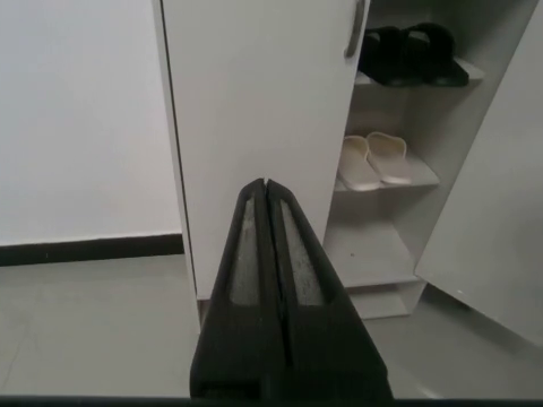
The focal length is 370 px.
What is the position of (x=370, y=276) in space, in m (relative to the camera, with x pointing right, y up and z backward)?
(0.203, -0.152, -0.793)

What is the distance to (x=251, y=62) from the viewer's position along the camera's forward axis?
438 mm

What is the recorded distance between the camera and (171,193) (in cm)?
84.5

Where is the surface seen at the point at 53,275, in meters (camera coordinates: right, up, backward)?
(-0.544, -0.179, -0.875)

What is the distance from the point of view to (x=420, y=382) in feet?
2.56

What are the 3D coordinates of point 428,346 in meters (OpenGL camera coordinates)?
(0.338, -0.312, -0.839)

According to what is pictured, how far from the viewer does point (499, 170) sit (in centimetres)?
59.7

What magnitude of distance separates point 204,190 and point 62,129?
383 mm

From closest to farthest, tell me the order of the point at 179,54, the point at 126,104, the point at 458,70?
the point at 179,54
the point at 458,70
the point at 126,104

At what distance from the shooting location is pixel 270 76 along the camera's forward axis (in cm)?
45.3

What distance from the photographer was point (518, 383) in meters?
0.80

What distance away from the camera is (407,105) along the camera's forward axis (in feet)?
2.66

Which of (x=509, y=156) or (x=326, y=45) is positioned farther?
(x=509, y=156)

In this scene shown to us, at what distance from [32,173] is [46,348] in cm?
37.8

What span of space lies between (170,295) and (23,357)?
33.0cm

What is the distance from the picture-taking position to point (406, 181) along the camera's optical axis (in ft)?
2.24

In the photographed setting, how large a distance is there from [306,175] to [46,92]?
50.7 cm

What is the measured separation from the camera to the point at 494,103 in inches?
21.91

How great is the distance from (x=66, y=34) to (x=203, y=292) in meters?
0.51

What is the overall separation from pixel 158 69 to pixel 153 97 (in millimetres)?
58

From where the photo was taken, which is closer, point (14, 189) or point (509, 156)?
point (509, 156)

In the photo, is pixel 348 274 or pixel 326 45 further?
pixel 348 274

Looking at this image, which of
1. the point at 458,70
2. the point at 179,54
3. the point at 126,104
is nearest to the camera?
the point at 179,54
